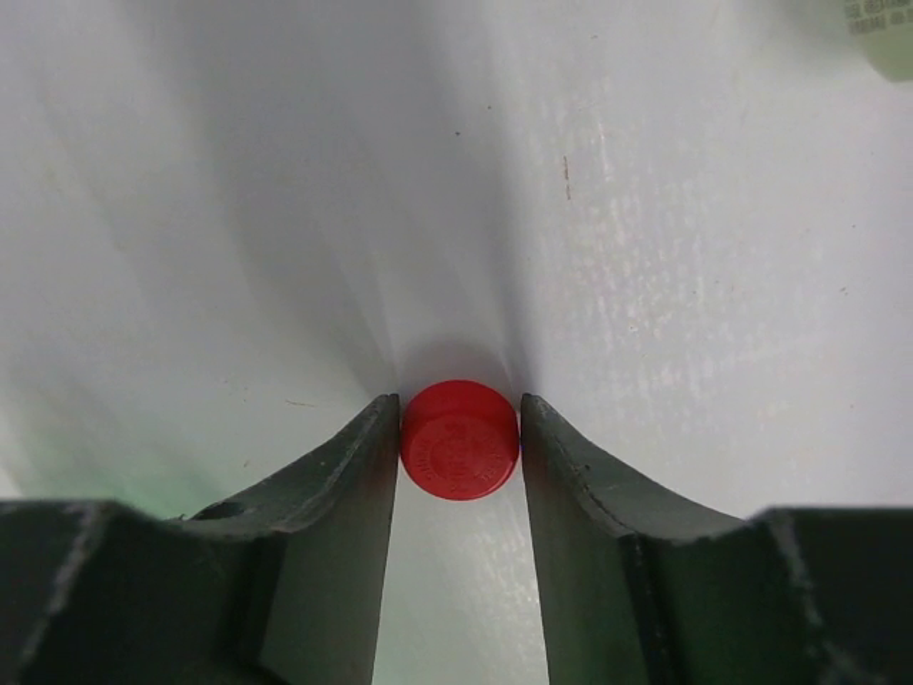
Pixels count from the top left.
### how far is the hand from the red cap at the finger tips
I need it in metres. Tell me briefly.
My estimate: 0.010m.

